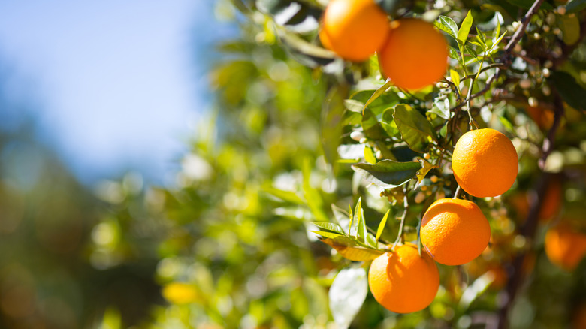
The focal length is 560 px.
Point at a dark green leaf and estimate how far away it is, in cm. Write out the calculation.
Pixel: (388, 172)
Edges: (354, 170), (421, 167)
Apparent size = √((421 − 354)² + (170 − 167)²) = 67 px
True size ≈ 6.7 cm
Depth = focal length × true size / apparent size = 560 × 6.7 / 67 = 56.0 cm
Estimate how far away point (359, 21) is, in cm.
50.7
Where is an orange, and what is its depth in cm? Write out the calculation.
Pixel: (413, 54)
Edges: (410, 18), (416, 89)
Apparent size = √((416 − 410)² + (89 − 18)²) = 71 px
True size ≈ 6.7 cm
Depth = focal length × true size / apparent size = 560 × 6.7 / 71 = 52.8 cm
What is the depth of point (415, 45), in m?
0.518
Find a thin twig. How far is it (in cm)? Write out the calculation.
Pixel: (402, 219)
Edges: (394, 249), (406, 188)
Apparent size = √((406 − 394)² + (249 − 188)²) = 62 px
True size ≈ 6.7 cm
Depth = focal length × true size / apparent size = 560 × 6.7 / 62 = 60.5 cm
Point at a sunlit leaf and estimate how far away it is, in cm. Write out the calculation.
Pixel: (351, 249)
Edges: (315, 232), (377, 256)
Apparent size = √((377 − 315)² + (256 − 232)²) = 66 px
True size ≈ 6.9 cm
Depth = focal length × true size / apparent size = 560 × 6.9 / 66 = 58.5 cm
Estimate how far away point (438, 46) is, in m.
0.522
